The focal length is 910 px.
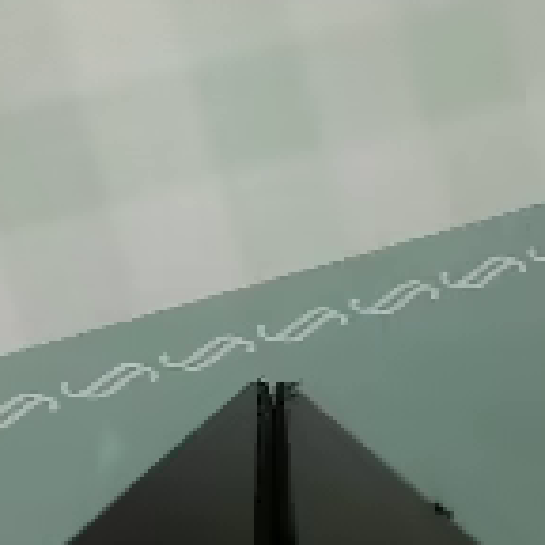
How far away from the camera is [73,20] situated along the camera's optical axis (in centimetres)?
30.7

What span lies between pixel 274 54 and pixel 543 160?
105 mm

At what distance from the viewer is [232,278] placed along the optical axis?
0.31 m

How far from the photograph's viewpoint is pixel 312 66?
0.32 meters

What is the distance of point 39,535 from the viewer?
11.96 inches

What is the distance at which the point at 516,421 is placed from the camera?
12.91 inches

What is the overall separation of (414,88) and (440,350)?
94 mm

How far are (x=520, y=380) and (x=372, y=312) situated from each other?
60 mm

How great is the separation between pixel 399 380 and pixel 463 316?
0.108 feet

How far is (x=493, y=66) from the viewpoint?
0.33 metres

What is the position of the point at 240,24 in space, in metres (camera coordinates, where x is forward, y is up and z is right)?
(0.315, 0.086, -0.011)

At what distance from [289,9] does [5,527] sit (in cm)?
20.1

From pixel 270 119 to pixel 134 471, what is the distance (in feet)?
0.42

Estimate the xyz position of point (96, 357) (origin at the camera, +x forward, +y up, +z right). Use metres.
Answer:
(0.307, -0.029, -0.059)

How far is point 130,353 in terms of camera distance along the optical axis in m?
0.31

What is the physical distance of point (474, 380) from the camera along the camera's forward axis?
1.070 feet

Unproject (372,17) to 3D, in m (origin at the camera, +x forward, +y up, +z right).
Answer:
(0.322, 0.091, 0.035)

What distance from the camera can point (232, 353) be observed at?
31.4cm
